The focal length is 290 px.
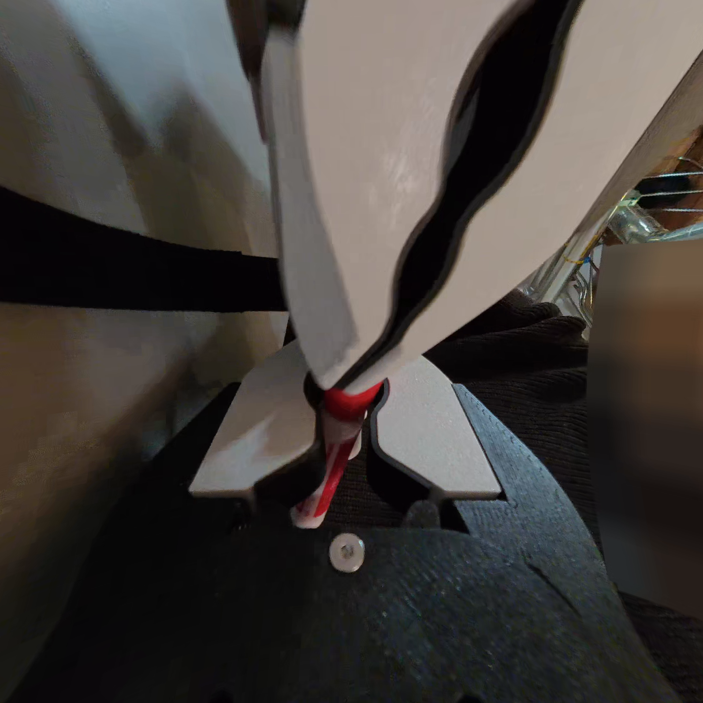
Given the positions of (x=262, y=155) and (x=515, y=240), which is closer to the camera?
(x=515, y=240)

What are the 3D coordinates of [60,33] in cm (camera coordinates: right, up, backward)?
(-6.7, 7.3, -6.7)

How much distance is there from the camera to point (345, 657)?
4.0 centimetres

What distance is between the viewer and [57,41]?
6.7 centimetres

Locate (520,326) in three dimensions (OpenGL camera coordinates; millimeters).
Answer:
(197, 29, -344)

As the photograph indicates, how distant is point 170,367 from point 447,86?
4.12 inches

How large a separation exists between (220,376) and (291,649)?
110mm

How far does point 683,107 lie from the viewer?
52 mm

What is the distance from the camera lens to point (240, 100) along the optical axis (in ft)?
0.535

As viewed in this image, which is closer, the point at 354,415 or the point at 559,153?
the point at 559,153

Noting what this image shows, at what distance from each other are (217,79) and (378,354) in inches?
6.50

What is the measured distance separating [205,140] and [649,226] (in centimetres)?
306.7

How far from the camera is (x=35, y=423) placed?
0.060 meters

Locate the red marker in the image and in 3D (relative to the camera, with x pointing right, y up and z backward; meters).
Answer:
(340, 430), at (-0.003, -0.025, -0.095)

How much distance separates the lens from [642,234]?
212.2 cm

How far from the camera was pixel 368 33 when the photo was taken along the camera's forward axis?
3.4 cm

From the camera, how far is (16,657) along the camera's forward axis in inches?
2.20

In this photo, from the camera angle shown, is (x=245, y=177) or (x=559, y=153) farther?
(x=245, y=177)
